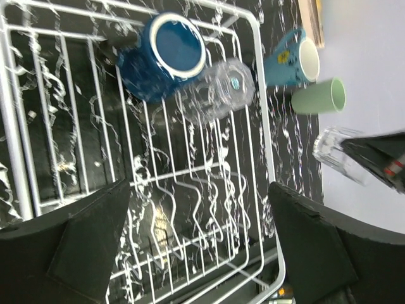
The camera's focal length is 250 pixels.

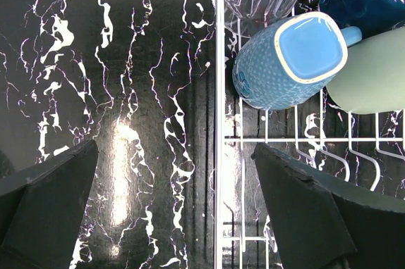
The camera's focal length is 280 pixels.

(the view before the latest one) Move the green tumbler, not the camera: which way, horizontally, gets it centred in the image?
left

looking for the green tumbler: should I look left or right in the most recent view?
right

